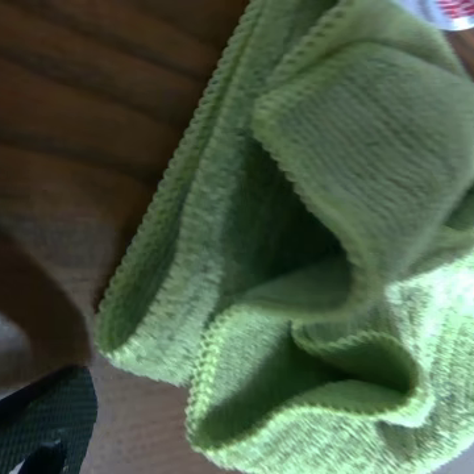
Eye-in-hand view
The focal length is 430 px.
**which way to nudge the arm for the cloth seen at (328, 291), left or right
Tell me briefly.**
Easy: right.

**How far forward along the gripper's pointing direction does the cloth seen at (328, 291) sit relative to the gripper's fingertips? Tell me briefly.**
Around 0.007 meters forward.

**In the wrist image, what vertical offset does the cloth seen at (328, 291) have from the end effector's pointing axis? Tell me briefly.**
The cloth seen at (328, 291) is 0.021 meters up.

